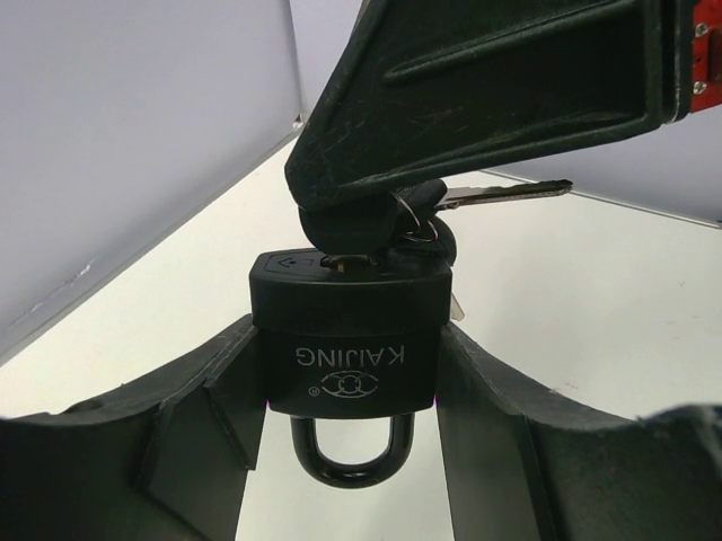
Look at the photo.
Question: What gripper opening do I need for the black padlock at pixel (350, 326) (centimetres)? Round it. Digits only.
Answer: 5

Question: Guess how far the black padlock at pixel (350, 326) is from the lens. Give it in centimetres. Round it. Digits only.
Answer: 12

